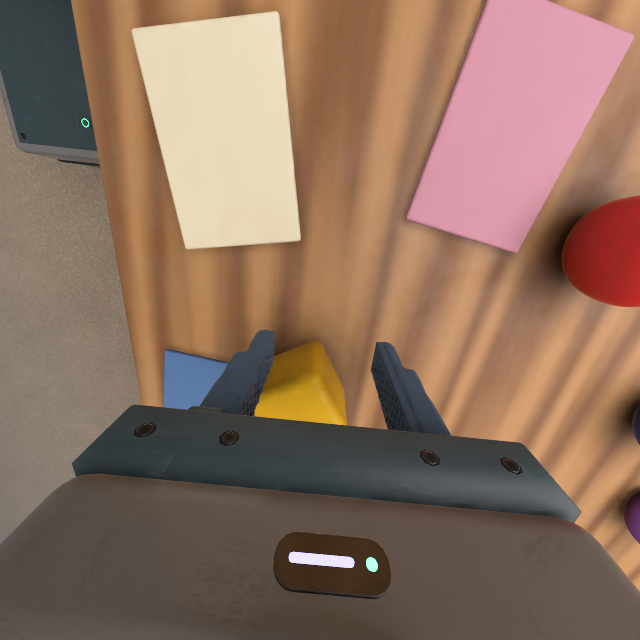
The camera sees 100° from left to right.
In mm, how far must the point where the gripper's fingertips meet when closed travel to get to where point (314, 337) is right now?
40

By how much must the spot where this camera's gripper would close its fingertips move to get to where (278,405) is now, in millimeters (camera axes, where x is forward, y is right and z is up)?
(-1, -28, -33)

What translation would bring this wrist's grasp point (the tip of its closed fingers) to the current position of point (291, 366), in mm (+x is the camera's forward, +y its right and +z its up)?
(12, -21, -12)

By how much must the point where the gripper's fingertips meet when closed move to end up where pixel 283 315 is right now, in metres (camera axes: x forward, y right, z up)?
(0.033, -0.029, 0.022)

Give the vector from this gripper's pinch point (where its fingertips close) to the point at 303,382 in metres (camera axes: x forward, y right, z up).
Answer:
(-0.007, -0.012, -0.018)

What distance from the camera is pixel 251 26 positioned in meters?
0.14

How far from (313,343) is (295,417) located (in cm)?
5.3

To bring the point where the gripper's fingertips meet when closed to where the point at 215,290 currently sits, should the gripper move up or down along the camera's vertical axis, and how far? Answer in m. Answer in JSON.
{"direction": "up", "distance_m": 0.040}

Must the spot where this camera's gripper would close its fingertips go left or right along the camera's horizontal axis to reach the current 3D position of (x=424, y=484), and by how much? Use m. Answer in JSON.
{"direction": "right", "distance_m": 0.021}

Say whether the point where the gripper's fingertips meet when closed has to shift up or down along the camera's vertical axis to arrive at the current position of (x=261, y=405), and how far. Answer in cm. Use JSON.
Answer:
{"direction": "down", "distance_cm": 3.3}

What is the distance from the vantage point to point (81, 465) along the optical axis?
56 mm

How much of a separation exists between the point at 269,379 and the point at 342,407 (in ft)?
0.17

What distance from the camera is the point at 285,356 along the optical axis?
7.63 inches

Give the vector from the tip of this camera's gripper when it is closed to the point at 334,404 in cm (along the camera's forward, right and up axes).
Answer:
(0.3, 0.7, -3.4)

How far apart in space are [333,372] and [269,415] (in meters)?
0.06

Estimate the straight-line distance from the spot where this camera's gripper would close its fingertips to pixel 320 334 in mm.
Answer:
39

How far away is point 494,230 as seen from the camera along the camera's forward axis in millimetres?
167

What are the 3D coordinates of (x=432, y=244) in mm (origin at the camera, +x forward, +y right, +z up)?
(175, 74, 50)

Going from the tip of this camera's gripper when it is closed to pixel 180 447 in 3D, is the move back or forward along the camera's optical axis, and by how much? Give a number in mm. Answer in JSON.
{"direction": "back", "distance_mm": 101}

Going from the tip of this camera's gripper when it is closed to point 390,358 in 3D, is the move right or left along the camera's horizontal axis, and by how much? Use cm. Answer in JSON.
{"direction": "right", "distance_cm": 3.5}
